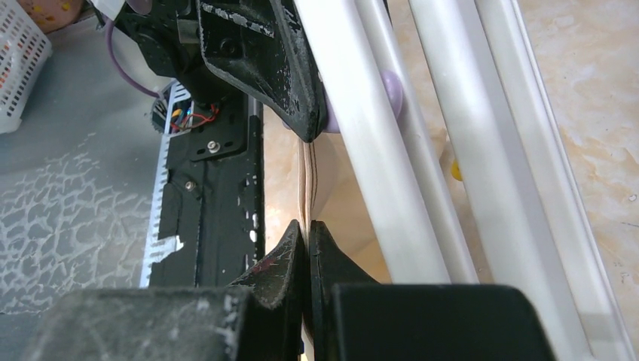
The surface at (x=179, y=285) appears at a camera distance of 12.1 in.
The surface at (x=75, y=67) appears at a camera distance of 21.2 in.
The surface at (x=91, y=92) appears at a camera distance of 19.4 in.
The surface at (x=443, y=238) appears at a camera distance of 2.8 in.
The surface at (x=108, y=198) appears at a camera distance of 15.1 in.
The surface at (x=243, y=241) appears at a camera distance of 12.3 in.
